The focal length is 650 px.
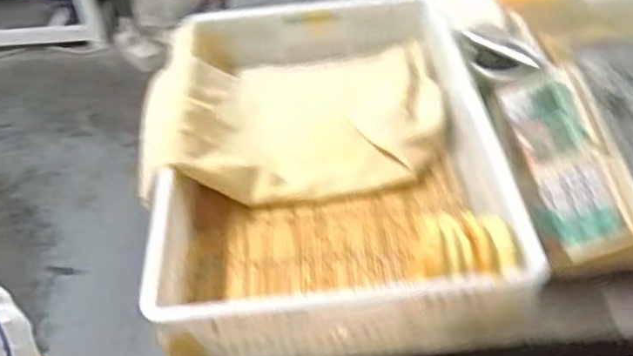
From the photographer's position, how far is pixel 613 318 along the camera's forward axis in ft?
2.472

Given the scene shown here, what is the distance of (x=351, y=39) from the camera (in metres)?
1.144

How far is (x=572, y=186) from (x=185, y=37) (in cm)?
60.5

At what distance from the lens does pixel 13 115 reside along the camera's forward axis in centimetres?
263.2

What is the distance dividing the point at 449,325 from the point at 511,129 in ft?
1.253

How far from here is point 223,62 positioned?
1.161 m

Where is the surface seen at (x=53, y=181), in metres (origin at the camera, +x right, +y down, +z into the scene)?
(-0.931, 0.011, 2.334)

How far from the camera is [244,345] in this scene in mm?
711

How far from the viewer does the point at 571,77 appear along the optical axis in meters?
0.955

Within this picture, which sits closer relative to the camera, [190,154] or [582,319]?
[582,319]

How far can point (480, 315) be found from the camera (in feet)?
2.228

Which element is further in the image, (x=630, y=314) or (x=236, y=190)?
(x=236, y=190)

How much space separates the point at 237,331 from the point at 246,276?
0.141 metres

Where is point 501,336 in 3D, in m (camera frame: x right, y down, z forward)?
(0.205, 0.175, 0.721)

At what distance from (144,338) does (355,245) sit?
1.143m

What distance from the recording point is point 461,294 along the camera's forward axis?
25.62 inches

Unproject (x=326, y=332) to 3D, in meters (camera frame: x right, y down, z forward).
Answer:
(0.011, 0.164, 0.699)

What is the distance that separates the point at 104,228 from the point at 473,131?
56.25 inches

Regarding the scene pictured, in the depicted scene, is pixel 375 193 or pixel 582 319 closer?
pixel 582 319

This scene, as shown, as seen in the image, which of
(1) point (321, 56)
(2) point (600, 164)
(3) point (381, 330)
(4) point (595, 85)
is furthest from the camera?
(1) point (321, 56)

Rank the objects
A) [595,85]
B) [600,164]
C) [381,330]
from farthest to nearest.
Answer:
[595,85]
[600,164]
[381,330]

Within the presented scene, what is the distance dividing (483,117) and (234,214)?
39.2 cm

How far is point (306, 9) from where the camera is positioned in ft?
3.583
